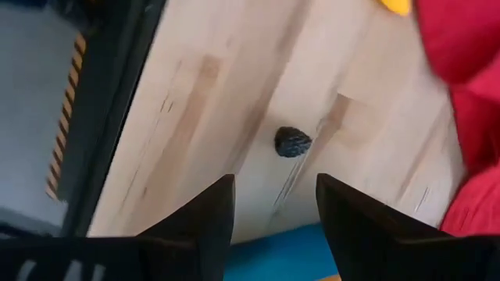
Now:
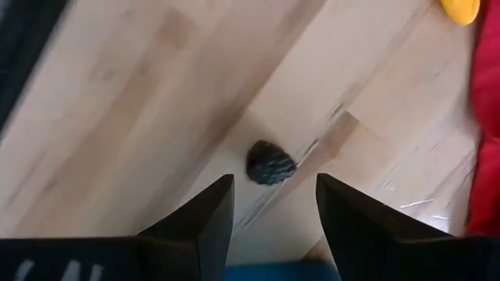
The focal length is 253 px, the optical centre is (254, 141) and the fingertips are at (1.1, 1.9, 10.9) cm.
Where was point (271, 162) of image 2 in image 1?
[291, 138]
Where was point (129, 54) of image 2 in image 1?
[183, 90]
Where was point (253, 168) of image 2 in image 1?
[280, 147]
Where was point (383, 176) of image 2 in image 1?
[382, 136]
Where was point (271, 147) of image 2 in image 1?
[290, 128]
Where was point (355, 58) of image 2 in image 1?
[334, 56]
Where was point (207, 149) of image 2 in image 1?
[247, 140]
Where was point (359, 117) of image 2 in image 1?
[350, 95]
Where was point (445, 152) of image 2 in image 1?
[425, 108]
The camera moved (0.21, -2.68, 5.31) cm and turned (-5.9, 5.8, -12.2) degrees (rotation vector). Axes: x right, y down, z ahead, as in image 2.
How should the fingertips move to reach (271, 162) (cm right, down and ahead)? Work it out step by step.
Same point in image 1: (291, 138)
Lens distortion: small
With the camera's turn undone = (291, 138) rotated by (5.9, -5.8, 12.2) degrees = (268, 117)
Disparity in y = 117 - 162 = -45 px
Pixels from centre = 117 - 141 = -24 px
Depth = (focal length · move down - pixels from centre · move ahead) / disparity = (253 · (-2.68) - (-24) · 5.31) / (-45) = (-678.04 - (-127.44)) / (-45) = -550.6 / (-45) = 12.2 cm
Right of the camera = (x - centre x) · depth / focal length = (271 - 254) · 12.2 / 253 = 0.8 cm
Down from the camera = (y - centre y) · depth / focal length = (162 - 141) · 12.2 / 253 = 1.0 cm
From the fingertips = (right, down, depth) - fingertips = (0.8, 1.0, 12.2) - (1.1, 1.9, 10.9) = (-0.3, -0.9, 1.3) cm
If I closed now, would that point be between the fingertips? maybe
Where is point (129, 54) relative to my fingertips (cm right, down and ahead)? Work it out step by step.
Same point in image 1: (183, 90)
Lens distortion: small
With the camera's turn undone = (183, 90) rotated by (5.9, -5.8, 12.2) degrees = (168, 42)
Disparity in x = 168 - 129 = 39 px
Pixels from centre = 168 - 254 = -86 px
Depth = (focal length · move right - pixels from centre · move ahead) / disparity = (253 · 0.21 - (-86) · 5.31) / 39 = (53.13 - (-456.66)) / 39 = 509.79 / 39 = 13.1 cm
Right of the camera = (x - centre x) · depth / focal length = (129 - 254) · 13.1 / 253 = -6.5 cm
Down from the camera = (y - centre y) · depth / focal length = (54 - 141) · 13.1 / 253 = -4.5 cm
From the fingertips = (right, down, depth) - fingertips = (-6.5, -4.5, 13.1) - (1.1, 1.9, 10.9) = (-7.6, -6.4, 2.2) cm
If I closed now, would that point be between the fingertips? no
